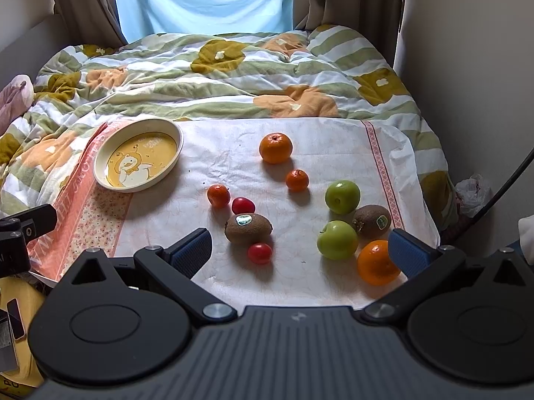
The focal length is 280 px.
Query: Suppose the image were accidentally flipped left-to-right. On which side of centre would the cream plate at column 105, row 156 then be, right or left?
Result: Right.
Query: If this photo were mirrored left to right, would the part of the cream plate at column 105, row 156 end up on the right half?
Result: Yes.
